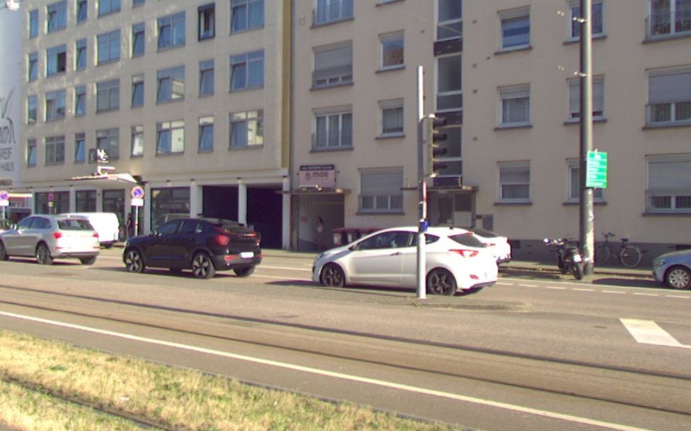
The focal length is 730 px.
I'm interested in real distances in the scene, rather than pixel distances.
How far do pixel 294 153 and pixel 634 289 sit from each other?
17.3m

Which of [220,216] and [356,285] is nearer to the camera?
[356,285]

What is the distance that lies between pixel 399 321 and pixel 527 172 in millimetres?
17122

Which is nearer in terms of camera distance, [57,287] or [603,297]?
[57,287]

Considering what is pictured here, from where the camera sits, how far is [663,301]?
54.3 ft

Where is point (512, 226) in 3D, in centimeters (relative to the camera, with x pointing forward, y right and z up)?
(2734, 600, -38)

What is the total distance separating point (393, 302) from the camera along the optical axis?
560 inches

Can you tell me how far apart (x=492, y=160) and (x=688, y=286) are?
9724 mm

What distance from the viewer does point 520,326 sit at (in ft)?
37.4

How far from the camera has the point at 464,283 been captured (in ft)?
49.7

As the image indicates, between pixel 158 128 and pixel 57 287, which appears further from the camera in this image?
pixel 158 128

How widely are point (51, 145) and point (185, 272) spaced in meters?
31.2

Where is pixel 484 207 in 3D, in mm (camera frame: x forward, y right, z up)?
(28009, 5113, 293)

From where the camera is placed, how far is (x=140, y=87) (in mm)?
41951

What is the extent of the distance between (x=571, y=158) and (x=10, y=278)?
18.5m

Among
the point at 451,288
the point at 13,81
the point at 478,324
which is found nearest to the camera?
the point at 478,324

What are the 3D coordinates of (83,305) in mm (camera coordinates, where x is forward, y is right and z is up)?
(12787, -4687, -1569)

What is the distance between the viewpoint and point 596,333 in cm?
1054

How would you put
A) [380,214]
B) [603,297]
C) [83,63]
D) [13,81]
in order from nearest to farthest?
1. [603,297]
2. [380,214]
3. [83,63]
4. [13,81]

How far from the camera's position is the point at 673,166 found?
79.6 feet

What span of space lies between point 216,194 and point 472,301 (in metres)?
25.3

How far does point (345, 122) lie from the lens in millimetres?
32531

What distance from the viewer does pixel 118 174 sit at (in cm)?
4094
